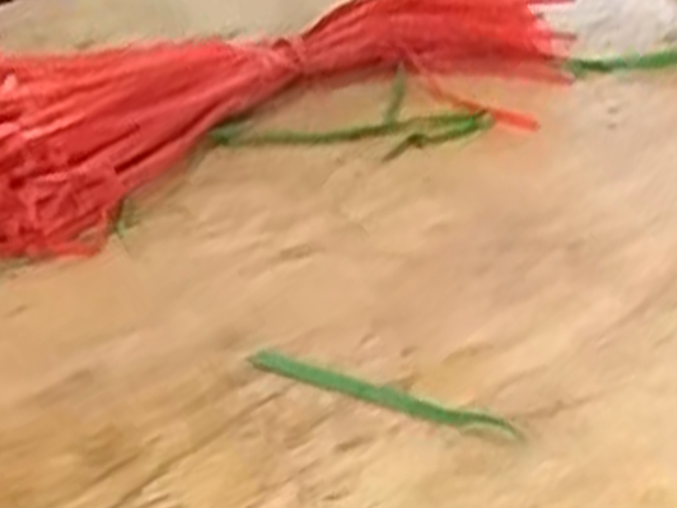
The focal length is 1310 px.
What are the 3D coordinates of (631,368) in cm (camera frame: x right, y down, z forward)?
(10.5, 4.1, 47.0)

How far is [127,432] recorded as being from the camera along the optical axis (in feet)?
1.453

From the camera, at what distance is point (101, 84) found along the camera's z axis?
21.27 inches

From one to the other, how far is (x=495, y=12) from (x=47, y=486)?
0.354 metres

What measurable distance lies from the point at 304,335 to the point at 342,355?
1.6 centimetres

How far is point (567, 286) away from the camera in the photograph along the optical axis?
20.02 inches

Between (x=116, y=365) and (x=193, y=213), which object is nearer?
(x=116, y=365)

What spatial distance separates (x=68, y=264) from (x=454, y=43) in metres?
0.232

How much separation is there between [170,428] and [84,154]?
143 mm

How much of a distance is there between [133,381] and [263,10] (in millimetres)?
328

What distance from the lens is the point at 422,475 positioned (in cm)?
42.8

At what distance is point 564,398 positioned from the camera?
1.508 ft

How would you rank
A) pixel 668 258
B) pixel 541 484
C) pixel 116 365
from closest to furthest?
pixel 541 484 < pixel 116 365 < pixel 668 258

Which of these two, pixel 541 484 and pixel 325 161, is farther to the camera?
pixel 325 161

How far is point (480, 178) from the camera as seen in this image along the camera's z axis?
0.569 meters

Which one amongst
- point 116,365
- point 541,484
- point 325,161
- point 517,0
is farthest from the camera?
point 517,0

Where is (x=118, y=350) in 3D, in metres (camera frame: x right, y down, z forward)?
(-0.081, 0.035, 0.478)

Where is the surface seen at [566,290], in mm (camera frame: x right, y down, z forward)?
(87, 14, 507)

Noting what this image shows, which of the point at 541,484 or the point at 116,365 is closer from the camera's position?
the point at 541,484

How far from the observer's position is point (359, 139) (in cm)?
59.8

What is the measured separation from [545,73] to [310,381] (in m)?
0.249

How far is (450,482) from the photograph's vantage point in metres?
0.425

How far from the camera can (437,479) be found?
1.399 feet
